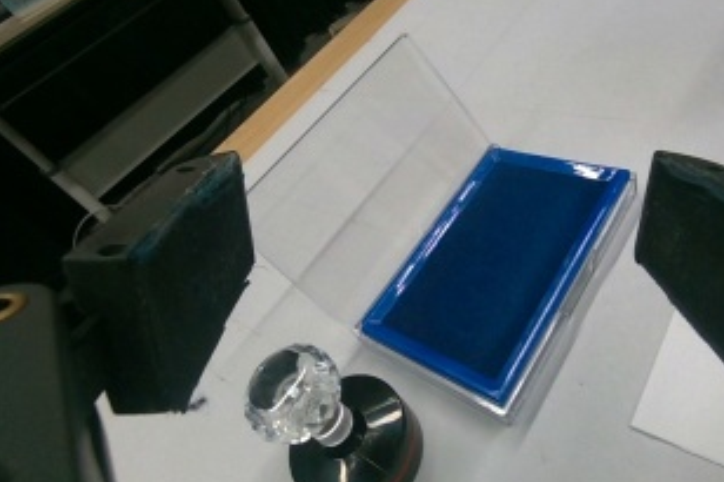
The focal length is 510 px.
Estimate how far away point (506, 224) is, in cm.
26.2
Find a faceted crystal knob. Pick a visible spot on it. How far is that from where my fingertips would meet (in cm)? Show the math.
Where the fingertips would meet: at (441, 192), depth ~ 10.8 cm
Faceted crystal knob: at (295, 410), depth ~ 17.0 cm
Ahead = object depth - fingertip depth = 17.0 - 10.8 = 6.2 cm
Right of the fingertips ~ -4.6 cm
Down from the fingertips ~ 7.0 cm
Straight-line distance = sqrt(ahead**2 + right**2 + down**2) = sqrt(6.2**2 + (-4.6)**2 + 7.0**2) = 10.4 cm
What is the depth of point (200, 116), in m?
1.747
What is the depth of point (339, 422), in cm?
19.6
